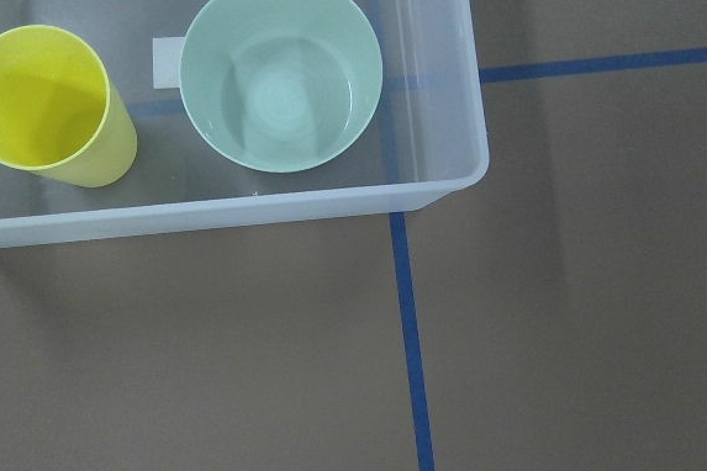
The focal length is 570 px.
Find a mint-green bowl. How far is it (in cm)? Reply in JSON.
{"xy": [283, 63], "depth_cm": 38.2}
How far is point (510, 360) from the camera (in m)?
0.372
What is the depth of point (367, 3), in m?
0.390
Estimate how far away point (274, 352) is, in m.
0.370
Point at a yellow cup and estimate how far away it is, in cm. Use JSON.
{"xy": [45, 111], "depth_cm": 35.6}
